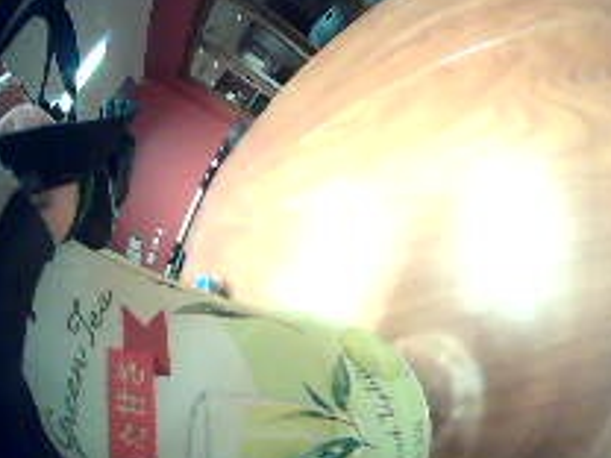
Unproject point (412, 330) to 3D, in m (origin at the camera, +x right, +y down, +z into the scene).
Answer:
(0.044, 0.044, 0.081)

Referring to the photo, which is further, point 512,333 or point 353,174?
point 353,174

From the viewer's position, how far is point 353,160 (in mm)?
175

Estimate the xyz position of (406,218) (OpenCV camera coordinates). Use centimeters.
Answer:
(5.2, -0.5, 10.7)

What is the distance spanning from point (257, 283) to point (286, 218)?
74 mm

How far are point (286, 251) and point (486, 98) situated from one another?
193mm

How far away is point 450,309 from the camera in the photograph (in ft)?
0.230

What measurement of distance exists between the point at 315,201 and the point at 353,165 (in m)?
0.047

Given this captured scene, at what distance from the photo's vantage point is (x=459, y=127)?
3.88 inches

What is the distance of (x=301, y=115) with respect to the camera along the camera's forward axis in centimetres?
38.6

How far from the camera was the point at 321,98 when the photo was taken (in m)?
0.341

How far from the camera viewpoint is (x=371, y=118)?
0.182m

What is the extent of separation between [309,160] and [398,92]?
121 millimetres

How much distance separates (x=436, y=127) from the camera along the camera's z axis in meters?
0.114

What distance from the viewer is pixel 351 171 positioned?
0.561 ft

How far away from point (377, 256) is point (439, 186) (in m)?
0.050

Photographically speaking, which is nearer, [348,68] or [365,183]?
[365,183]

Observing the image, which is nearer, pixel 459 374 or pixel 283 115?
pixel 459 374

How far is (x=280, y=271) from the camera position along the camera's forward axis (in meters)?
0.198

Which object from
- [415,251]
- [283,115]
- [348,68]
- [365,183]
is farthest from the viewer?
[283,115]

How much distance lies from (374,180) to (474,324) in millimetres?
108

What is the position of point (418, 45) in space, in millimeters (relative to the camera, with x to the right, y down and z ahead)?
(113, -206, 176)

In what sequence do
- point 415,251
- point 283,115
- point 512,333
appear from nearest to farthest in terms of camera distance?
point 512,333
point 415,251
point 283,115
